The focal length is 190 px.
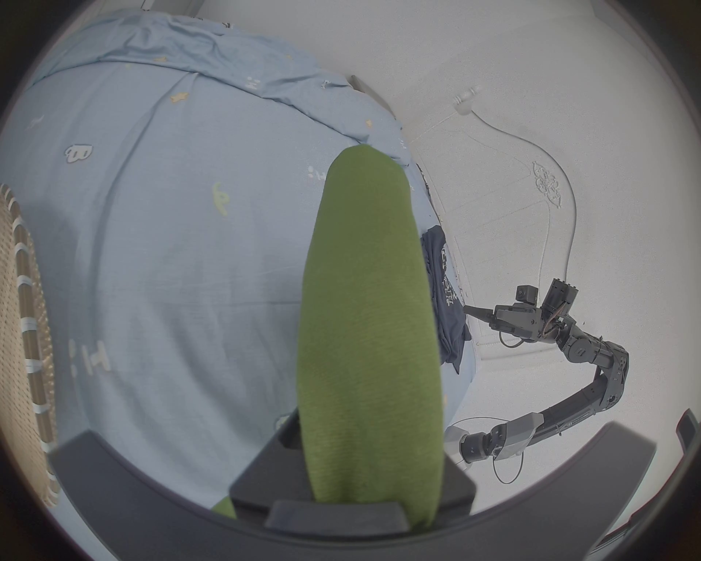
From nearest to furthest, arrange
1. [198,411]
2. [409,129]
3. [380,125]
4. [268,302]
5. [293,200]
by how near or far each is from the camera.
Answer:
[198,411] < [268,302] < [293,200] < [380,125] < [409,129]

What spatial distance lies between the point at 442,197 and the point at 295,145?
0.836 meters

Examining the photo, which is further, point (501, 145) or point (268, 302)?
point (501, 145)

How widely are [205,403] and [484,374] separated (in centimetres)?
97.8

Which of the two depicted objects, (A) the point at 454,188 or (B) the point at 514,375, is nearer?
(B) the point at 514,375

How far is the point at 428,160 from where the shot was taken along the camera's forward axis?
0.918m

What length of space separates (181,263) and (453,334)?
2.217 ft

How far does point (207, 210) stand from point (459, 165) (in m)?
1.086

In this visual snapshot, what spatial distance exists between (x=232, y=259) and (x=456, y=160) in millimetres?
1106

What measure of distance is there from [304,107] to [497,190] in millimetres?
856

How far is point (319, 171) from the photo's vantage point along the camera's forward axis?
1.160ft

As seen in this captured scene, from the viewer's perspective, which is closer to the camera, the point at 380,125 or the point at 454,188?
the point at 380,125

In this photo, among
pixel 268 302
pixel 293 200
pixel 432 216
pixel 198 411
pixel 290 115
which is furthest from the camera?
pixel 432 216

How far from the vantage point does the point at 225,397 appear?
0.152 meters

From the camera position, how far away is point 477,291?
2.554 ft

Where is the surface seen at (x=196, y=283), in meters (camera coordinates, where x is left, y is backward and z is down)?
(0.160, -0.165, 0.003)

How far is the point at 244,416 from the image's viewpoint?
15.7 cm

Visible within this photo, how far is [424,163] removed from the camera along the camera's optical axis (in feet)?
3.082

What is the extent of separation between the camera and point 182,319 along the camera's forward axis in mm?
146

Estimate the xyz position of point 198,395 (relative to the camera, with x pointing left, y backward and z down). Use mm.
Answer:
(146, -135, 110)

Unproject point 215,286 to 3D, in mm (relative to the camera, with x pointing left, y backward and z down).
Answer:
(144, -178, 6)

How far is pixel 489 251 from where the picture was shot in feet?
2.406

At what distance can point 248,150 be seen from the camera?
248 millimetres
